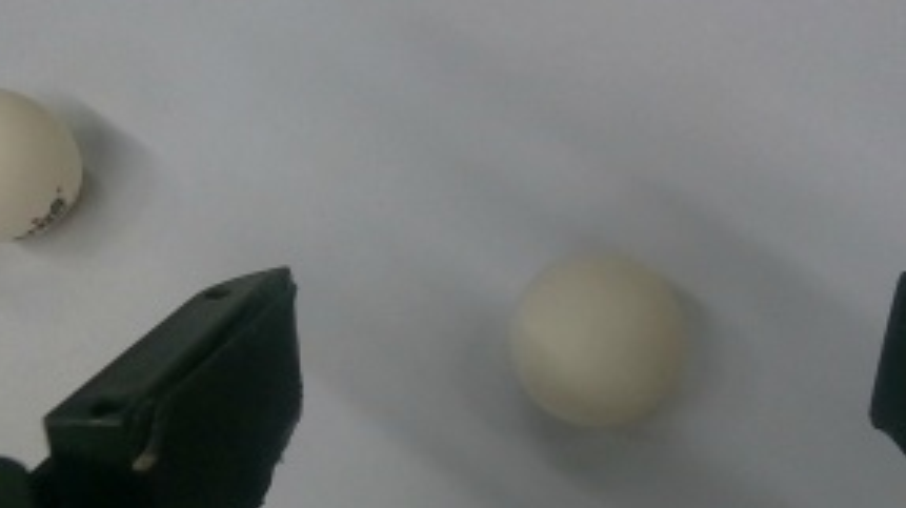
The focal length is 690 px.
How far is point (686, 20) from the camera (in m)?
0.212
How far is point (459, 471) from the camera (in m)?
0.171
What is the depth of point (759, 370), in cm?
17.9
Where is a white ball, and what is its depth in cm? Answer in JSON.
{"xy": [598, 320], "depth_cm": 14.5}
